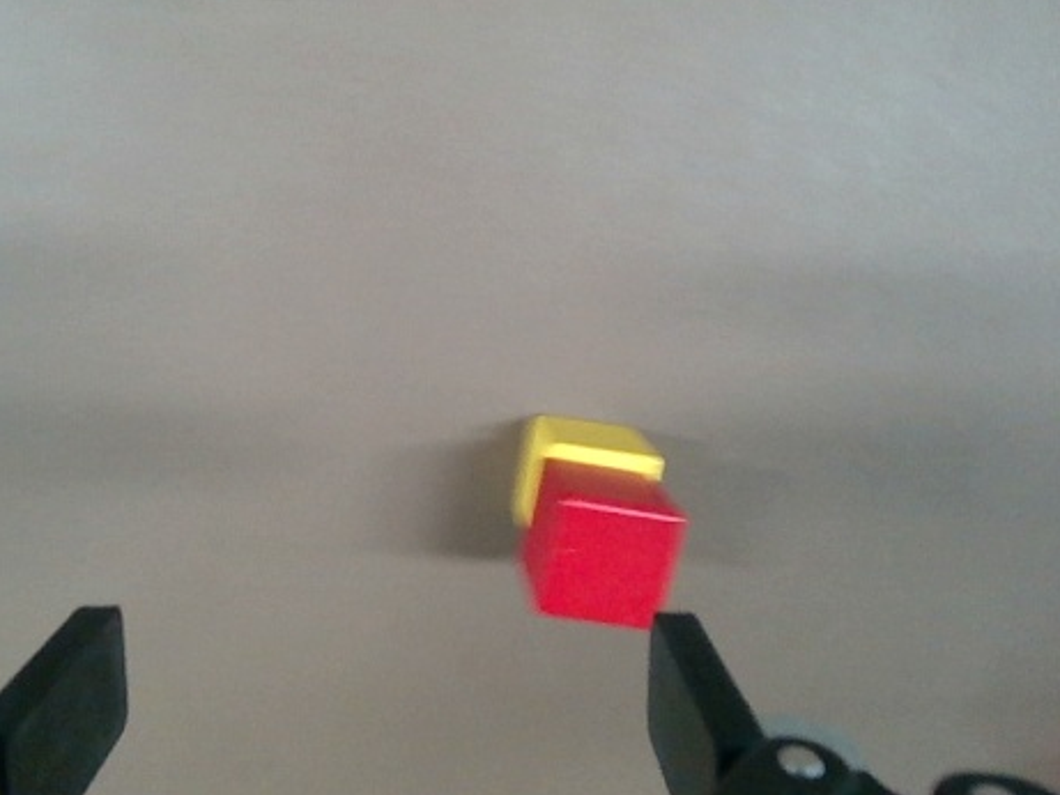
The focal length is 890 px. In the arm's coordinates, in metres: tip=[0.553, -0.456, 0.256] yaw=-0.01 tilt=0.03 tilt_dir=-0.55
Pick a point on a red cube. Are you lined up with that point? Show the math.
Red cube: pixel (603, 545)
Spot straight below the gripper: (407, 401)
Offset right in the picture ≈ 0.076 m
Offset up in the picture ≈ -0.042 m
Picture right, in the arm's axes = (cos(yaw), sin(yaw)) = (cos(-0.01), sin(-0.01)) = (1.000, -0.010)
Picture up, in the arm's axes = (-sin(yaw), cos(yaw)) = (0.010, 1.000)
Move = offset right × picture right + offset up × picture up = 0.076 × (1.000, -0.010) + (-0.042) × (0.010, 1.000) = (0.076, -0.043) m
New position = tip + move = (0.553, -0.456) + (0.076, -0.043) = (0.629, -0.499) m
Distance to move = √(0.076² + (-0.043)²) = 0.087 m
Lined up (within 0.02 m)? 0.087 ≥ 0.02, so no
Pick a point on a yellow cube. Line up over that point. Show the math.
Yellow cube: pixel (582, 451)
Spot straight below the gripper: (407, 401)
Offset right in the picture ≈ 0.076 m
Offset up in the picture ≈ -0.016 m
Picture right, in the arm's axes = (cos(yaw), sin(yaw)) = (cos(-0.01), sin(-0.01)) = (1.000, -0.010)
Picture up, in the arm's axes = (-sin(yaw), cos(yaw)) = (0.010, 1.000)
Move = offset right × picture right + offset up × picture up = 0.076 × (1.000, -0.010) + (-0.016) × (0.010, 1.000) = (0.076, -0.017) m
New position = tip + move = (0.553, -0.456) + (0.076, -0.017) = (0.629, -0.473) m
Distance to move = √(0.076² + (-0.017)²) = 0.078 m
Lined up before the move (within 0.02 m)? 0.078 ≥ 0.02, so no
